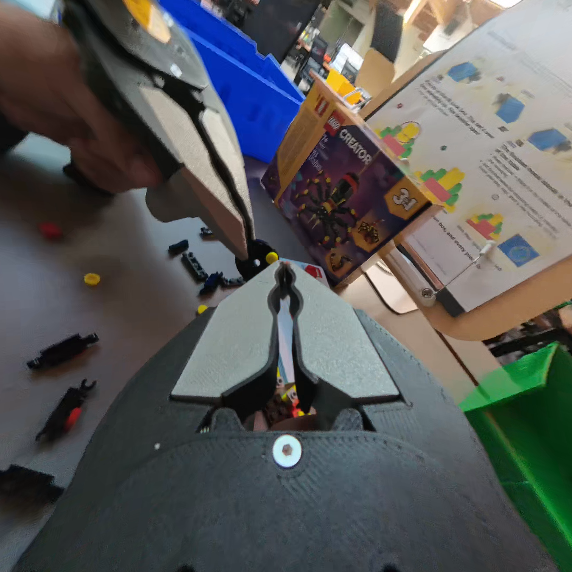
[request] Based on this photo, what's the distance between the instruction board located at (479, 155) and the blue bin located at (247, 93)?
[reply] 30 centimeters.
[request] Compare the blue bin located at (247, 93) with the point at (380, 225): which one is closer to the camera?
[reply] The point at (380, 225).
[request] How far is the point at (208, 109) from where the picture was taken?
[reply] 16 centimeters.
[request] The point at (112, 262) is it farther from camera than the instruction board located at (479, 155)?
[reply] No.
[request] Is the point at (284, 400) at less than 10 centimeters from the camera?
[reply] No.
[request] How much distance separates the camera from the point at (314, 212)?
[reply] 30 centimeters.
